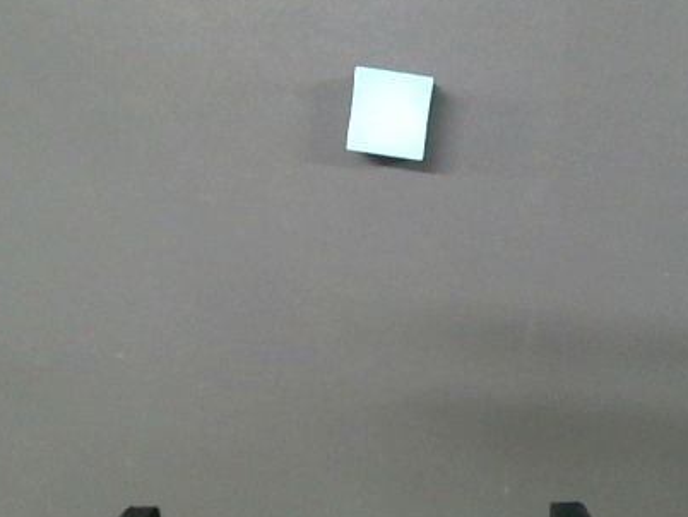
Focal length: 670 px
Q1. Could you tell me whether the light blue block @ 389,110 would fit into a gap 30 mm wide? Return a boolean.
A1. false

